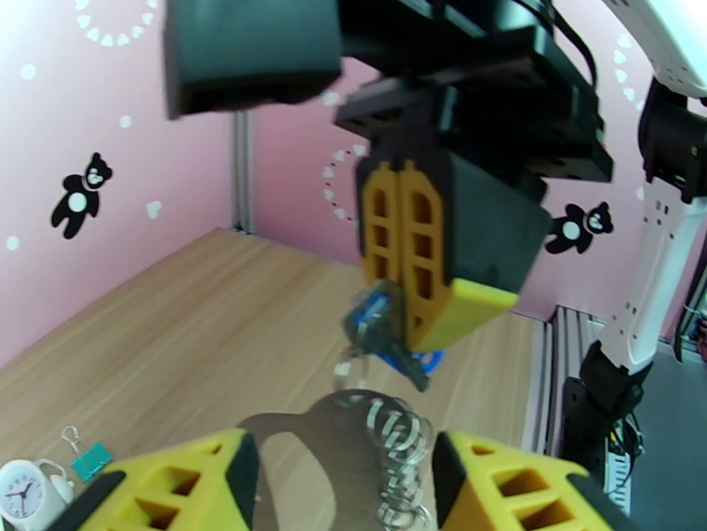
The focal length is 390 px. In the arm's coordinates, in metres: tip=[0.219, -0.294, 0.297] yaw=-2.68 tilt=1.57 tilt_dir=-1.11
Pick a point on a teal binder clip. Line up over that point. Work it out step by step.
Teal binder clip: pixel (90, 461)
Going straight down, the gripper lands: below the picture
Offset right in the picture ~ -0.266 m
Offset up in the picture ~ 0.111 m
Picture right, in the arm's axes = (cos(yaw), sin(yaw)) = (cos(-2.68), sin(-2.68)) = (-0.895, -0.445)
Picture up, in the arm's axes = (-sin(yaw), cos(yaw)) = (0.445, -0.895)
Move = offset right * picture right + offset up * picture up = -0.266 * (-0.895, -0.445) + 0.111 * (0.445, -0.895) = (0.287, 0.019) m
Goal = tip + move = (0.219, -0.294) + (0.287, 0.019) = (0.506, -0.275) m
Length of the move = sqrt(0.287**2 + 0.019**2) = 0.288 m
Lined up already (within 0.02 m)? 0.288 >= 0.02, so no
